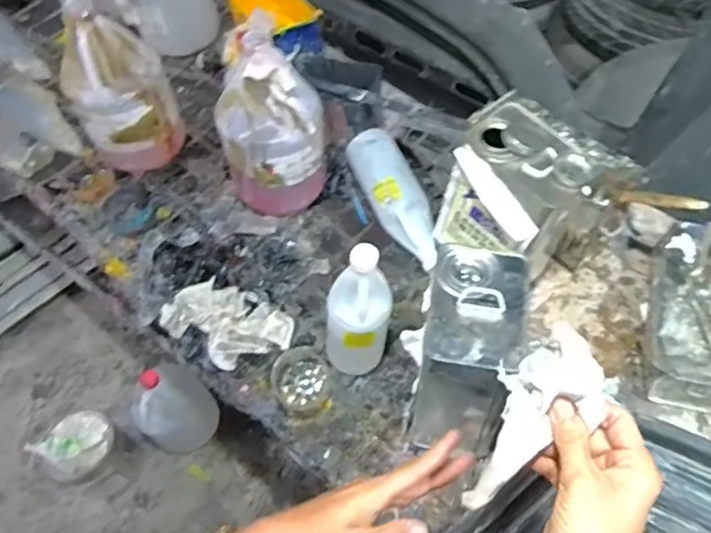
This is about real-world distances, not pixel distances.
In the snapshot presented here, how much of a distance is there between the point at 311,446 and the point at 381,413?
0.11 m

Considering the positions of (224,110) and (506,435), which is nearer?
(506,435)

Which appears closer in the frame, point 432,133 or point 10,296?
point 432,133

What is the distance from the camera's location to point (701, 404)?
2.713 feet

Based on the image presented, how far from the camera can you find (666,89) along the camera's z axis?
139.4cm

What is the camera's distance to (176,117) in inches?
42.80

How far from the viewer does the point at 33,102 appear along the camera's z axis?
1251 mm

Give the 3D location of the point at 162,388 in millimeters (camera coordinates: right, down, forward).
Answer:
(-452, 287, 1431)

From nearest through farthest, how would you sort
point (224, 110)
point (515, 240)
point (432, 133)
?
point (515, 240)
point (224, 110)
point (432, 133)

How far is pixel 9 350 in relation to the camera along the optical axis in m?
1.77

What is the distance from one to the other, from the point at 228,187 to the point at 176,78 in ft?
1.03

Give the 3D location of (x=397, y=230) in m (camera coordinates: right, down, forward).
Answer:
(0.068, -0.059, 0.979)

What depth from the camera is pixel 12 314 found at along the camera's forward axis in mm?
1819

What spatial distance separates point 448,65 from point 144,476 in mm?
1471

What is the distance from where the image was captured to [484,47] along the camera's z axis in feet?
5.48

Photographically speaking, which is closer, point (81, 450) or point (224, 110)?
point (224, 110)

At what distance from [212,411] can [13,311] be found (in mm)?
708

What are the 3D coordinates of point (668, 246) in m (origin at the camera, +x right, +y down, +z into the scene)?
(0.460, -0.030, 0.869)

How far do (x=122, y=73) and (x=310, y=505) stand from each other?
0.77 metres

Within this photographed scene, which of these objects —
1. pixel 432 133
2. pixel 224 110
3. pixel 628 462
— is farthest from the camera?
pixel 432 133

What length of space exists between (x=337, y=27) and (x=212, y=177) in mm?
1226

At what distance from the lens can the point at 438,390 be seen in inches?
32.06

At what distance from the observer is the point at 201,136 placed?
45.57 inches
